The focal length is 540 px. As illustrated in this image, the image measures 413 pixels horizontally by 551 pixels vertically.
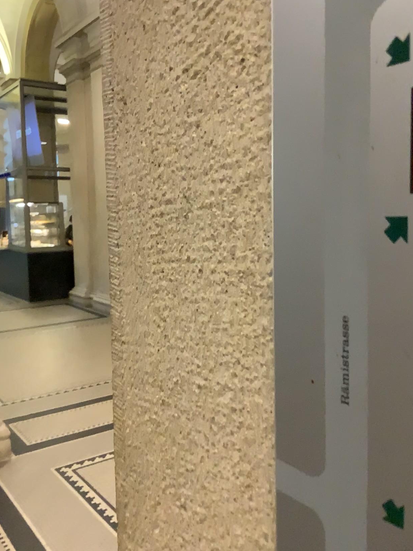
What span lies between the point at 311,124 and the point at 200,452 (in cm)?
22

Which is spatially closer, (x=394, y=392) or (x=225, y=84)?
(x=394, y=392)

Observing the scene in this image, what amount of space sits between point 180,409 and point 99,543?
106 inches

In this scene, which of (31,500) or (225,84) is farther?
(31,500)

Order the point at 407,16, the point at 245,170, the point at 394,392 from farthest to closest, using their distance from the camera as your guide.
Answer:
the point at 245,170 → the point at 394,392 → the point at 407,16

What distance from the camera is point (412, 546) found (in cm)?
21

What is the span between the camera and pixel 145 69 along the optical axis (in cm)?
36

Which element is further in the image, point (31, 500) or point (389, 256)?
point (31, 500)

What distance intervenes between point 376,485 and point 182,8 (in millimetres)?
281

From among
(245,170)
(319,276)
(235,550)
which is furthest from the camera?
(235,550)

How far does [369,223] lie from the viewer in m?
0.21

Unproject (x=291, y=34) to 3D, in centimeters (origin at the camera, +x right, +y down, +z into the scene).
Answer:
(4, -11, 24)

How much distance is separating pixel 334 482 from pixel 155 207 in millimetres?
209

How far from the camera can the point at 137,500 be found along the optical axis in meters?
0.44

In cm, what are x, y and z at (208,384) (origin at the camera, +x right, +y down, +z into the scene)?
(0, 7, 34)

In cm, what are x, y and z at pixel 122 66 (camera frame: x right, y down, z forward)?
(-6, -15, 39)

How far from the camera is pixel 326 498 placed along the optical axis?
0.81 feet

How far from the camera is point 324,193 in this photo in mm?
232

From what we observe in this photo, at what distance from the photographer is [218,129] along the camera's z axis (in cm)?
31

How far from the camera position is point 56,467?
3.52m

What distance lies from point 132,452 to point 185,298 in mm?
160

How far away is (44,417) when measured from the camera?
14.0 ft

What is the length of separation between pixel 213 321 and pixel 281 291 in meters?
0.08
